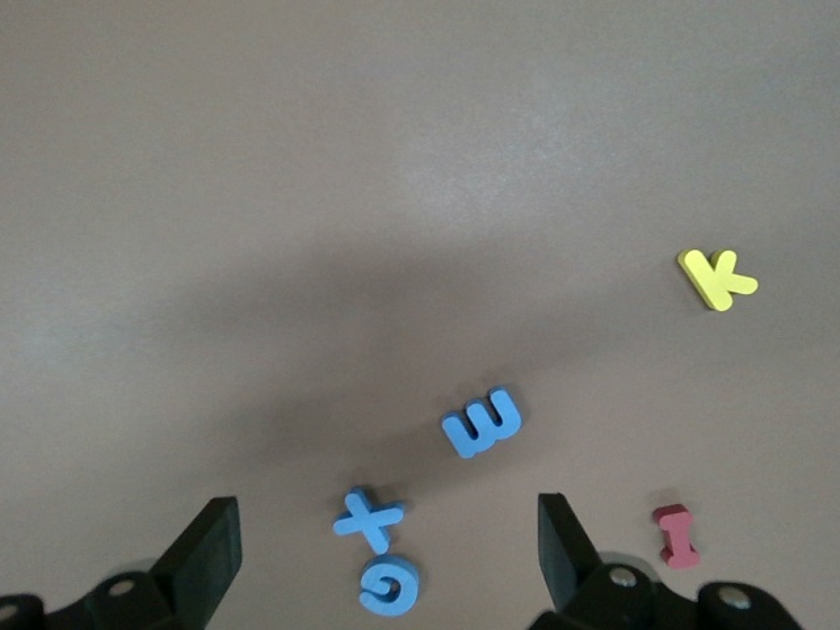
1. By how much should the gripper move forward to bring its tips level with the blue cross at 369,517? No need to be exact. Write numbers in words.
Nine centimetres
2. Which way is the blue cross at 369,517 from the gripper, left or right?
Left
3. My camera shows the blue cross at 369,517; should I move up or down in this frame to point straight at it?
Down
